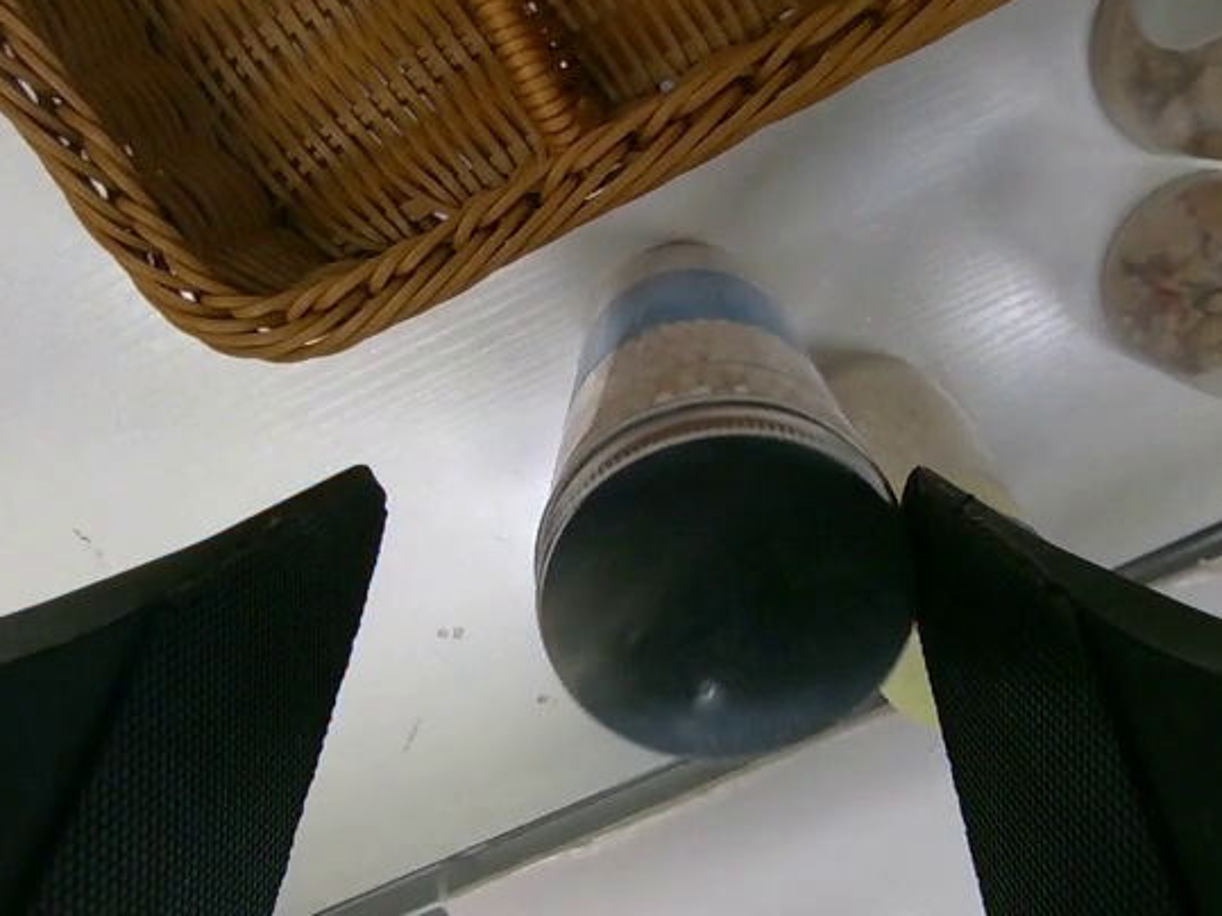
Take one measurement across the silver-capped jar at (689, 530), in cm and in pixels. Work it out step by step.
Actual size ~ 5.6 cm
Edges: (537, 630), (851, 425)
Apparent size = sqrt((851 - 537)**2 + (630 - 425)**2) = 375 px
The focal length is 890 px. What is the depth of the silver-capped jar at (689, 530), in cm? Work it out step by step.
Depth = focal length * actual size / apparent size = 890 * 5.6 / 375 = 13.3 cm
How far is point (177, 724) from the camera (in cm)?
8.8
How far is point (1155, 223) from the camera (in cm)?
25.9
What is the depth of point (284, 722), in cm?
11.2
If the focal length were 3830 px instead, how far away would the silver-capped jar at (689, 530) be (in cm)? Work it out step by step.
Depth = focal length * actual size / apparent size = 3830 * 5.6 / 375 = 57.2 cm
